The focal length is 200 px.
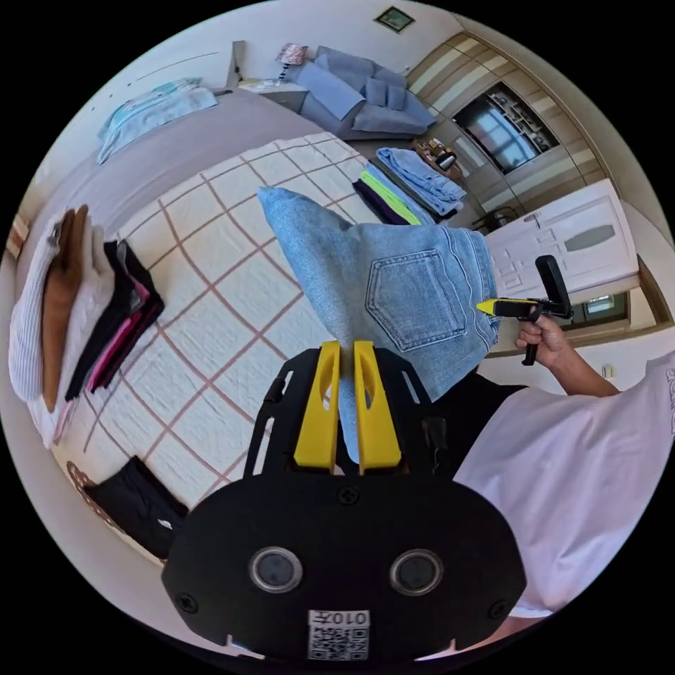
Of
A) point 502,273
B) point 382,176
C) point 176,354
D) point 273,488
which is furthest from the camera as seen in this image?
point 502,273

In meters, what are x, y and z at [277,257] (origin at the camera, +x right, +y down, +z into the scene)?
(-0.213, -0.298, 0.620)

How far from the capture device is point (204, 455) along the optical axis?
1.482 feet

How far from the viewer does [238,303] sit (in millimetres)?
557

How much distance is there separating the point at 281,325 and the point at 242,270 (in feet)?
0.753

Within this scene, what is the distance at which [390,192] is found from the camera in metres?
0.703

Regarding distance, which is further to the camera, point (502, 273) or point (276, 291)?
point (502, 273)

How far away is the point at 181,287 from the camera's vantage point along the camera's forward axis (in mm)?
487

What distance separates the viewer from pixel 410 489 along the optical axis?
0.047m

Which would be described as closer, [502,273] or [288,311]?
[288,311]

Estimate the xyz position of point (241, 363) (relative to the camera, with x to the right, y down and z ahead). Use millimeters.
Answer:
(-288, 54, 539)

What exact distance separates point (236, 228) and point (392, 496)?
2.614 feet

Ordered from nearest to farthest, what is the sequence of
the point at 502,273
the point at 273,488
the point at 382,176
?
the point at 273,488
the point at 382,176
the point at 502,273

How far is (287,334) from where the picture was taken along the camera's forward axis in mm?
604

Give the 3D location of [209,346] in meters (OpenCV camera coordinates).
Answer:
(-0.381, 0.005, 0.509)

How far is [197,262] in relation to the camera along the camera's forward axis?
0.514m

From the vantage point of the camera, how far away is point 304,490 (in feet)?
0.157

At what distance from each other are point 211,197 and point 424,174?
0.884m

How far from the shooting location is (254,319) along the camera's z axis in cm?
57.1

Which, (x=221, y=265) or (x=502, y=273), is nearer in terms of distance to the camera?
(x=221, y=265)

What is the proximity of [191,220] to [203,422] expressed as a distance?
0.695 metres

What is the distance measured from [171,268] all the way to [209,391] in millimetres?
424

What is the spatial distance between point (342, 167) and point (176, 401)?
1270 mm
